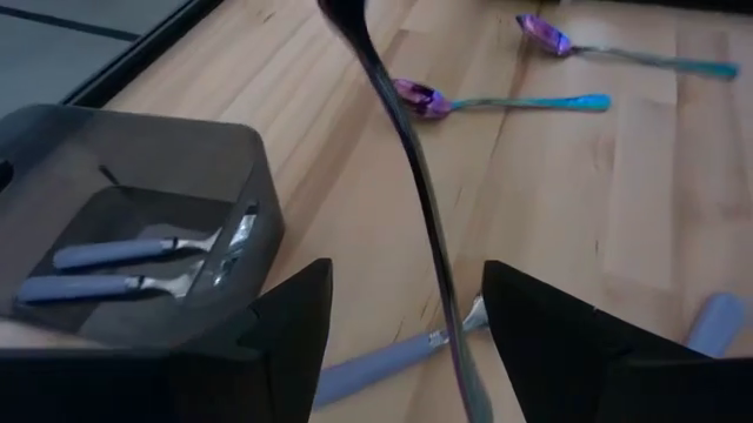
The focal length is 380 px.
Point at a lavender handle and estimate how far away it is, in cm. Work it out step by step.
Pixel: (87, 254)
Opposite edges: (54, 259), (174, 242)
Size in pixels = sqrt((174 - 54)^2 + (259 - 242)^2) = 121 px
True size ≈ 9.1 cm
Distance from the camera = focal length * true size / size in pixels = 380 * 9.1 / 121 = 28.6 cm
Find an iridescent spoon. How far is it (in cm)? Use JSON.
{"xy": [553, 40], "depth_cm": 38.2}
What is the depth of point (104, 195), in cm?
31.6
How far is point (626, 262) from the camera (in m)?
0.255
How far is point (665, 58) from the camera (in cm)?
37.1
